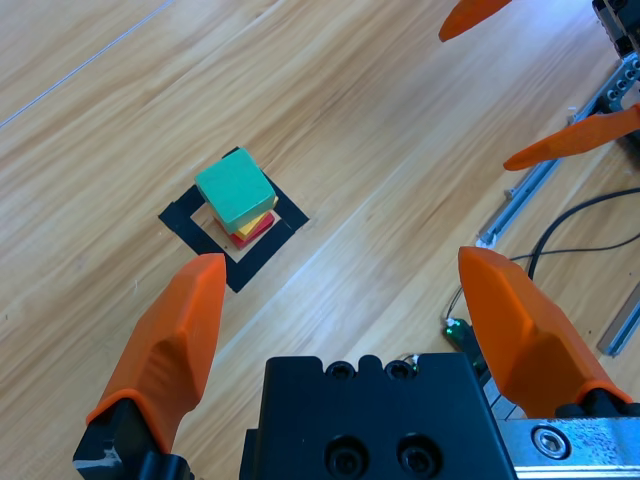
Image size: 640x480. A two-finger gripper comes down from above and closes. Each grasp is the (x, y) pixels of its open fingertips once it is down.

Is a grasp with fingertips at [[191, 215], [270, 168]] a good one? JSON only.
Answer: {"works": true}

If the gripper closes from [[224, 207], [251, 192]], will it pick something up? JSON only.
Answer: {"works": false, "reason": "too_narrow"}

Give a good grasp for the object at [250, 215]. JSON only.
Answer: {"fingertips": [[202, 223], [271, 177]]}

